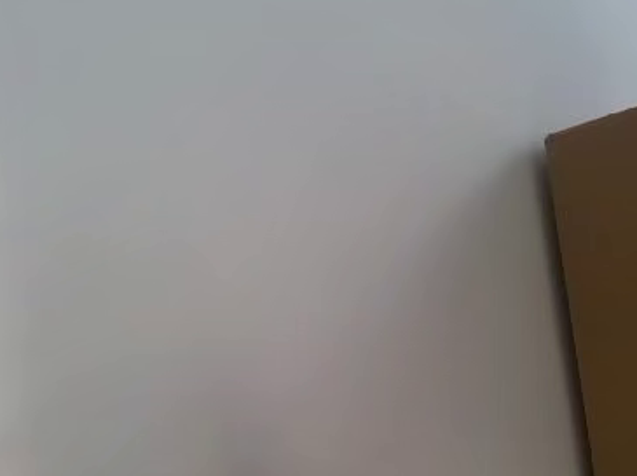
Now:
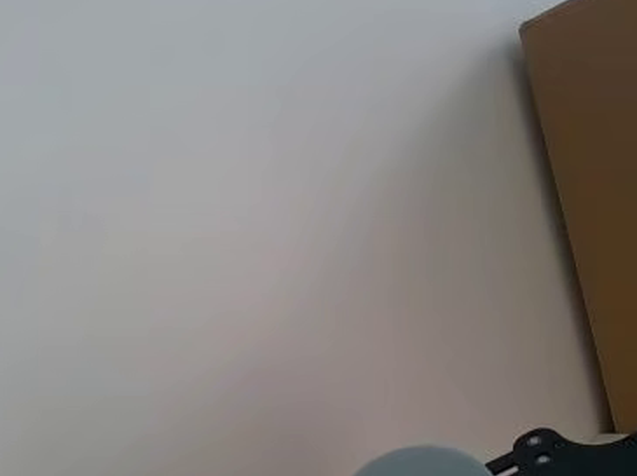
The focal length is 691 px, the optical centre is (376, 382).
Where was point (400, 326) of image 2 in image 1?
[417, 393]
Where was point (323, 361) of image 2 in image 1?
[348, 417]
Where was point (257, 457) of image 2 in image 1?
out of view
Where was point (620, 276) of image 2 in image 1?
[616, 370]
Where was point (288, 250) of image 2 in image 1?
[330, 310]
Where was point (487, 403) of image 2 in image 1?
[486, 475]
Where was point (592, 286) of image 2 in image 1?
[589, 377]
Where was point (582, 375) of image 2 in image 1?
[571, 460]
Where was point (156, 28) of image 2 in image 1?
[243, 102]
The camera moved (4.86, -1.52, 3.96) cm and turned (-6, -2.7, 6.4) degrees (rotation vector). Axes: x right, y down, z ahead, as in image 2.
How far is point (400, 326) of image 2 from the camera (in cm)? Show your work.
Same point in image 1: (417, 393)
Lens distortion: small
With the camera's turn undone = (417, 393) rotated by (6, 2.7, -6.4) degrees = (447, 314)
Disparity in x = 447 − 400 = 47 px
Pixels from centre = 447 − 376 = 71 px
Depth = (focal length × move right − pixels from centre × move ahead) / disparity = (691 × 4.86 − 71 × 3.96) / 47 = (3358.26 − 281.16) / 47 = 3077.1 / 47 = 65.5 cm
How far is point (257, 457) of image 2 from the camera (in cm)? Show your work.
Same point in image 1: out of view, so can't triangulate
Estimated depth ≈ 53.6 cm
